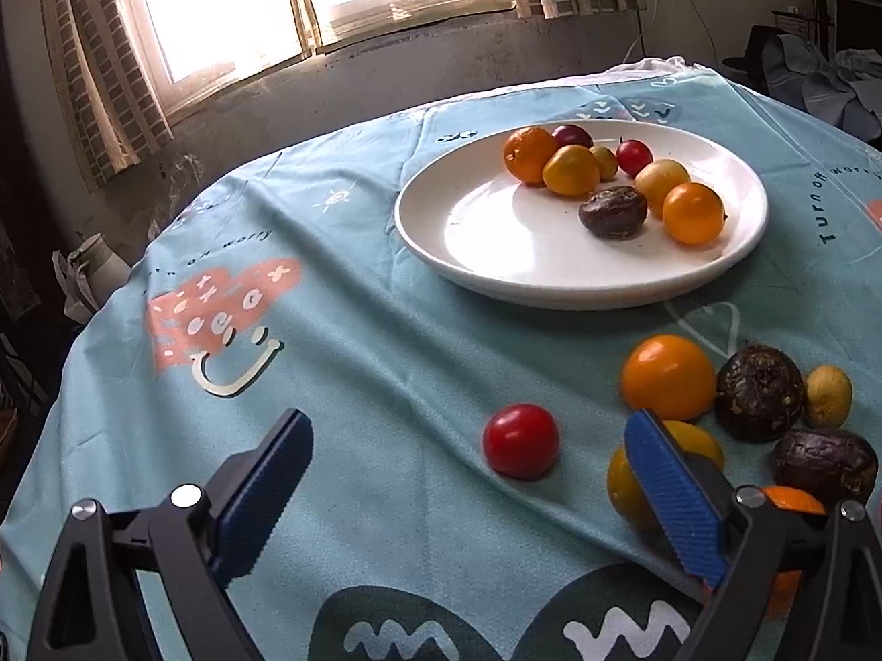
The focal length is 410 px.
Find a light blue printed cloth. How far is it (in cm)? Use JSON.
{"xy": [420, 596], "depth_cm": 11.8}
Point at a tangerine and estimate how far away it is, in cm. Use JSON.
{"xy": [667, 375], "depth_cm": 14.1}
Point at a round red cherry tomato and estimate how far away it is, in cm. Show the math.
Pixel: (521, 441)
Endpoints: (482, 441), (558, 441)
Span in the image = 558 − 482 = 76 px
Physical span ≈ 2.8 cm
Distance from the camera = focal length × physical span ÷ span in the image = 410 × 2.8 ÷ 76 = 15.1 cm
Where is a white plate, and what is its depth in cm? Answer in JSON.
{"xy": [514, 241], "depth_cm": 26.5}
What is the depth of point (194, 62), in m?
0.87
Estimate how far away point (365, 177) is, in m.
0.38
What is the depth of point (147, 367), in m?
0.23
